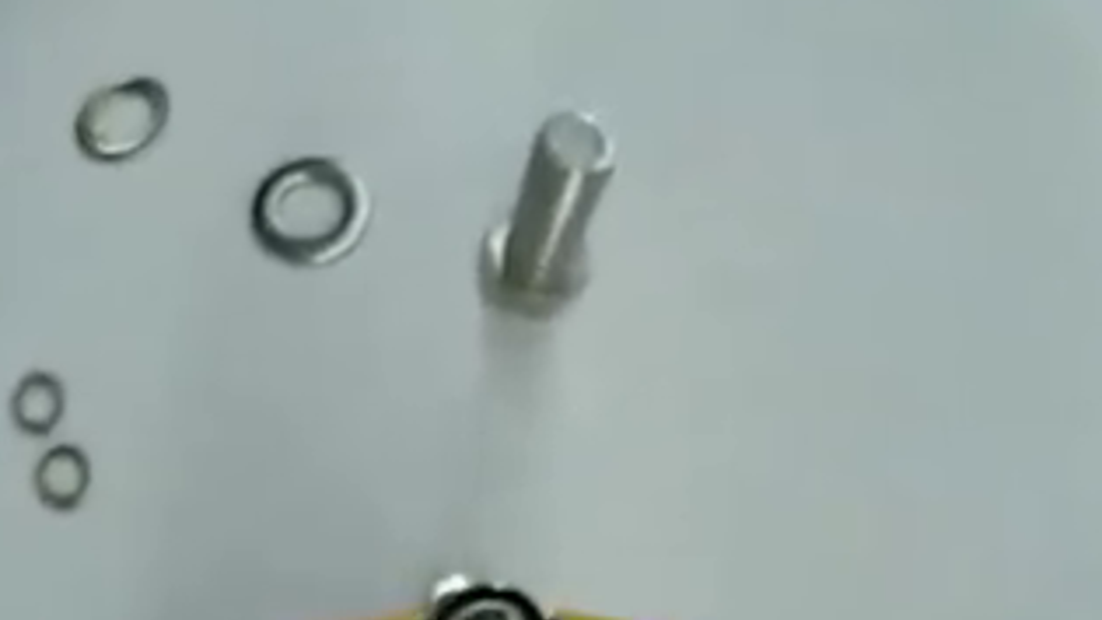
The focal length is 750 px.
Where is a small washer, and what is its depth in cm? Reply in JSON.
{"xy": [309, 176], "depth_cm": 22.9}
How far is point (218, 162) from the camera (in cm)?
23.0
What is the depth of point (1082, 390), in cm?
22.2
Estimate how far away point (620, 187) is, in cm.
23.7
